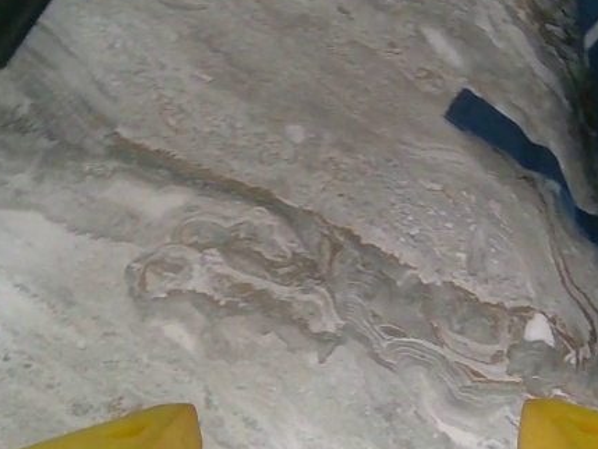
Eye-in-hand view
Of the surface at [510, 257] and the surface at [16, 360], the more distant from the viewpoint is the surface at [510, 257].
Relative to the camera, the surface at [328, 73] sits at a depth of 30.0 cm.
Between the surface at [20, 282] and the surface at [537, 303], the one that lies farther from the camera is the surface at [537, 303].
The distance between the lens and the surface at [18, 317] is 23.5 cm.
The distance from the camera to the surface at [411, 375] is 27.9 cm.
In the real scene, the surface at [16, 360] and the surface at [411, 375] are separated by 18.1 cm, point to point.
